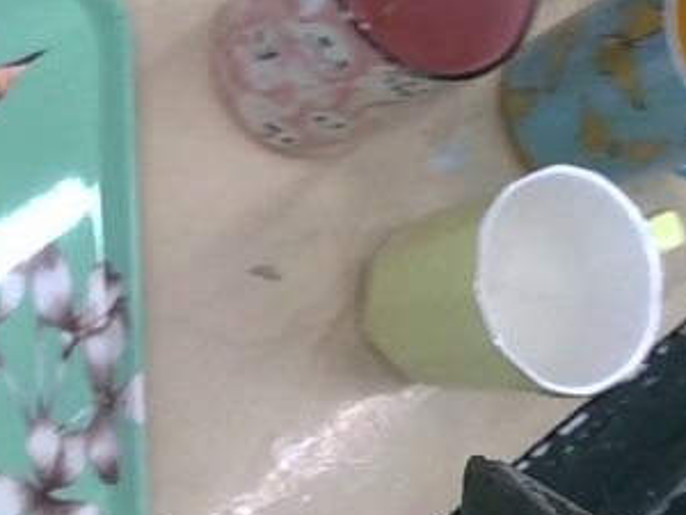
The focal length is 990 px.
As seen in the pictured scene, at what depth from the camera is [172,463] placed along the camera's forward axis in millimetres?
403

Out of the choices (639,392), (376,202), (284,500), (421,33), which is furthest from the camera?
(639,392)

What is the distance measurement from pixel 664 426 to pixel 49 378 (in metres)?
0.312

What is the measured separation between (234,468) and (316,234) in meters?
0.111

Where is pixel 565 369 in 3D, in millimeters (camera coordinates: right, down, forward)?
(81, 42, 376)

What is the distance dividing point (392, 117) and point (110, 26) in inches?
4.87

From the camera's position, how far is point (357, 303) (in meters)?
0.453

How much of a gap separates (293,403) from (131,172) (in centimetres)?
12.3

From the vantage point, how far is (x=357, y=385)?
1.463 feet

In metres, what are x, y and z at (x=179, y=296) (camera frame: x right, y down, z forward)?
(-0.070, 0.017, 0.415)

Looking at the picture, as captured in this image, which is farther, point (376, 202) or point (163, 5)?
point (376, 202)

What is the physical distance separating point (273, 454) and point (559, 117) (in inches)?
7.89

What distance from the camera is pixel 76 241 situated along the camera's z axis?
39.4 centimetres

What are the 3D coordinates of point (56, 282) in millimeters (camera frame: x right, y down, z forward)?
(-116, 10, 387)

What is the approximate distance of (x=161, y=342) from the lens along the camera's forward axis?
0.408m

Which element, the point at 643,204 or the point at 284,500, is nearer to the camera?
the point at 284,500

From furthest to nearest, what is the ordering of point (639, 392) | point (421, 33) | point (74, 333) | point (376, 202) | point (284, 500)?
point (639, 392)
point (376, 202)
point (284, 500)
point (74, 333)
point (421, 33)

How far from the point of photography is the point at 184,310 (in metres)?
0.415

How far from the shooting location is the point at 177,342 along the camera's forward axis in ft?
1.351

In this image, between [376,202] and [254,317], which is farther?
[376,202]

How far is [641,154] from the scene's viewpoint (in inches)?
17.64

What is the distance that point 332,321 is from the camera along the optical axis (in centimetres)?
44.6

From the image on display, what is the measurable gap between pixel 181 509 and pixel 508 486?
0.974ft
